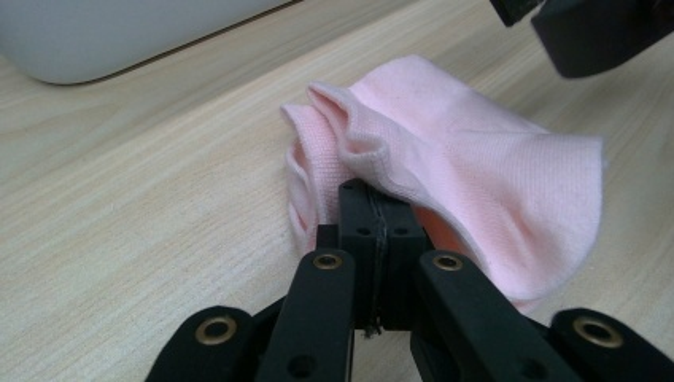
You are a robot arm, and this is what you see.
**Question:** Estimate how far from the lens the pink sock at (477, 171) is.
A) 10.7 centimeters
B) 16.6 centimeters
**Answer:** A

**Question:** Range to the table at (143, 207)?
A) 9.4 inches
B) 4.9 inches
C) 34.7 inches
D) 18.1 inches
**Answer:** B

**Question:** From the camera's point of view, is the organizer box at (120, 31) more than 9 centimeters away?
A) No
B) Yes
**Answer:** B

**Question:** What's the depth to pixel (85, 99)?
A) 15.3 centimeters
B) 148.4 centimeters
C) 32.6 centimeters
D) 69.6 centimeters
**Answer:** A

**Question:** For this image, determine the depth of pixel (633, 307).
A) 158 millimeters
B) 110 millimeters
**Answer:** B

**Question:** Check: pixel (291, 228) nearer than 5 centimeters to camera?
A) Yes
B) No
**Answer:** B

